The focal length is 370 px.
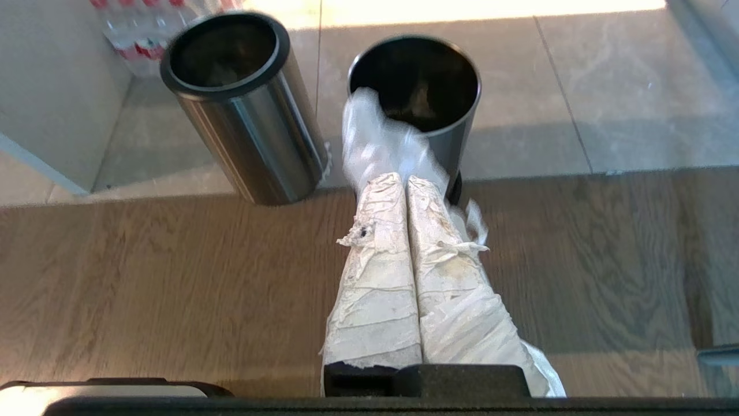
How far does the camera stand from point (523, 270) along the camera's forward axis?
2.413 feet

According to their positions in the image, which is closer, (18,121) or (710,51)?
(18,121)

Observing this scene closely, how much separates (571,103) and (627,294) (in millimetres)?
475

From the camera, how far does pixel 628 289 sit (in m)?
0.71

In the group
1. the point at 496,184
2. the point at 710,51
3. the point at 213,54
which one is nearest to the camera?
the point at 213,54

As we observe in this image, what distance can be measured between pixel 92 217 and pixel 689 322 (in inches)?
48.70

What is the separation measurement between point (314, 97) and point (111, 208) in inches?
21.23

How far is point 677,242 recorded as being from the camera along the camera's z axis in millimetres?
750

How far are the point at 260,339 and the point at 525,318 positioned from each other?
0.50 m

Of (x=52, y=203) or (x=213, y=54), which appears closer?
(x=213, y=54)

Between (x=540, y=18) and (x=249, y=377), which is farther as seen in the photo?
(x=540, y=18)

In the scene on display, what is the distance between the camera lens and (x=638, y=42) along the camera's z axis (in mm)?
1010

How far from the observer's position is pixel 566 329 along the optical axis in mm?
685

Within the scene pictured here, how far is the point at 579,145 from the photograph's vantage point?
0.86m

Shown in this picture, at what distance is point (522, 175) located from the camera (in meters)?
0.83

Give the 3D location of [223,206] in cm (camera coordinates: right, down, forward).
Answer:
(-32.7, -1.1, 83.0)

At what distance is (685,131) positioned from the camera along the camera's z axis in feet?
2.85

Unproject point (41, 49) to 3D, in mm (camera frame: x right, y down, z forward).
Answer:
(-661, -327, 749)

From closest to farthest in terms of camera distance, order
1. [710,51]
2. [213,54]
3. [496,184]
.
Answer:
1. [213,54]
2. [496,184]
3. [710,51]

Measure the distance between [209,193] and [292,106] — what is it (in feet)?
1.10

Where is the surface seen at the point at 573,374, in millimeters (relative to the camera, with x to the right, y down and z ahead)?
(359, 286, 653)

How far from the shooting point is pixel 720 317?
0.69 m

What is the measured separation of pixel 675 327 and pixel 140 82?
136.5 centimetres
